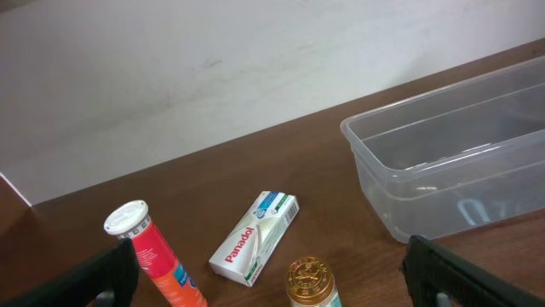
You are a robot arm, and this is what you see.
Left or right: which way does the container located at (x=449, y=145) travel to reach the white cap located at (x=123, y=220) in this shot?
Left
gripper needs to avoid the small gold-capped jar — move left or right?
Left
To get to the white cap located at (x=123, y=220) in this view, which way must the white Panadol box located at (x=239, y=259) slide, left or right?
Left
which direction in depth does the container located at (x=449, y=145) travel to get to the small gold-capped jar: farther from the camera or closer to it?
Closer
Advancing 0.1 m: do the gripper fingertips stop short of the white Panadol box located at (x=239, y=259)?
Yep
is the container located at (x=449, y=145) down or up from the white Panadol box located at (x=239, y=259) in the frame
Up
